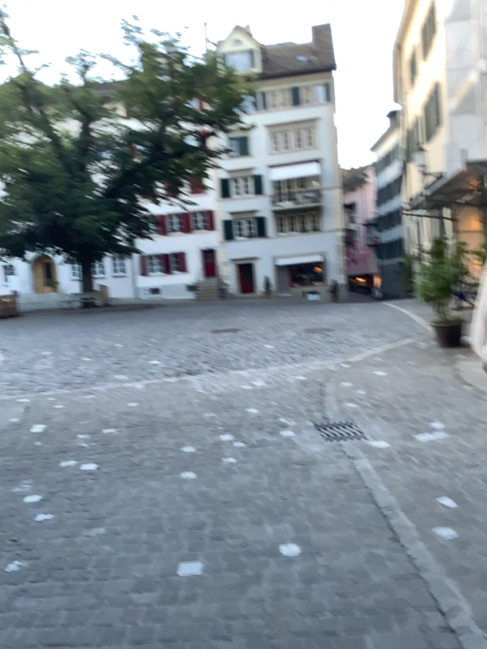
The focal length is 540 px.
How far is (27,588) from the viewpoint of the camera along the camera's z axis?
2.36 m

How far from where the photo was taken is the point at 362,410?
191 inches

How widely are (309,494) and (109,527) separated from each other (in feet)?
3.86

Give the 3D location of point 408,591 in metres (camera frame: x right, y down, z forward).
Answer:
(0.68, 1.12, 2.19)

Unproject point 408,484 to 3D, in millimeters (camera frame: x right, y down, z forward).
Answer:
(1020, 1026, 3293)

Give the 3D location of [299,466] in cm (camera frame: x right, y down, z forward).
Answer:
(39, 103, 371)

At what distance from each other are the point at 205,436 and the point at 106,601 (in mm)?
2279

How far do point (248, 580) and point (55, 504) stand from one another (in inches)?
59.0

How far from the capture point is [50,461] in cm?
408

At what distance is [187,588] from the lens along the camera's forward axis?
2.30m

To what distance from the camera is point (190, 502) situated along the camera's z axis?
3.20 m

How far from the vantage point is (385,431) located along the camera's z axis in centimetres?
428

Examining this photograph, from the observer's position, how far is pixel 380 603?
2.12m

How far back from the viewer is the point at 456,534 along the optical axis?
264 cm

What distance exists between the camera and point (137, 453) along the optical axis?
4129 mm
